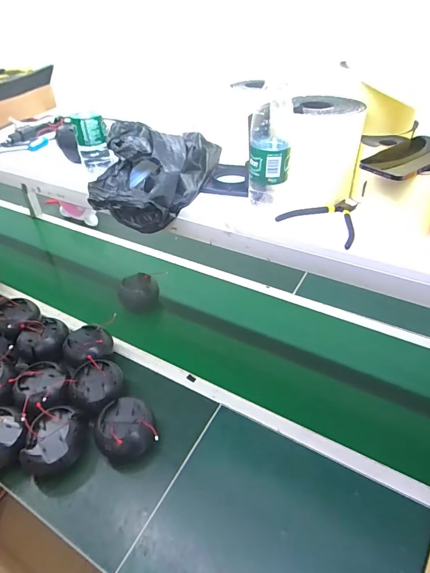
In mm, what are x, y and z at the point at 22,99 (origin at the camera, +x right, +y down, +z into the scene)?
(-579, -563, 1054)

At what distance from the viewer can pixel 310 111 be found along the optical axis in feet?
1.78

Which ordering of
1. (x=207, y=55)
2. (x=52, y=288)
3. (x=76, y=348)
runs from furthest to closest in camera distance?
(x=52, y=288)
(x=207, y=55)
(x=76, y=348)

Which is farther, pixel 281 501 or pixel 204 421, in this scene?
pixel 204 421

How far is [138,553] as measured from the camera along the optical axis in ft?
2.12

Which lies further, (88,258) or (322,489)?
(88,258)

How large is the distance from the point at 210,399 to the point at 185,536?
0.965 ft

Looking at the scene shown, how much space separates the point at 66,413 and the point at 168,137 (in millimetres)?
633

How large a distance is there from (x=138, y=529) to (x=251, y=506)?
0.22 meters

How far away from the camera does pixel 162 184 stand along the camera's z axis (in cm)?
60.3

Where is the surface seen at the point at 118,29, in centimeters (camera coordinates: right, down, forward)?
(-35.4, -94.1, 128.6)

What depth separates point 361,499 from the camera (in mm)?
693

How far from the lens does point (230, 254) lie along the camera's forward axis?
1.31m

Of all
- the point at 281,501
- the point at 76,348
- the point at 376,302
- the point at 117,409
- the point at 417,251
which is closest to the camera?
the point at 417,251

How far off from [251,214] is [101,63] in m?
1.13

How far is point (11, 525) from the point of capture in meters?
1.25

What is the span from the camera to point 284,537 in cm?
65.9

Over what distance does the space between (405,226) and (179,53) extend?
3.734 feet

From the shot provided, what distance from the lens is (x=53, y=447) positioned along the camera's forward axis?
732 mm

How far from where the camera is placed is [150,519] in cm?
69.0

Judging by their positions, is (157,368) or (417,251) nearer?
(417,251)

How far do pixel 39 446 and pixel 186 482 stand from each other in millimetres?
318

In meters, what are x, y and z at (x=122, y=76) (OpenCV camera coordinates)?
(-0.357, -0.812, 1.353)
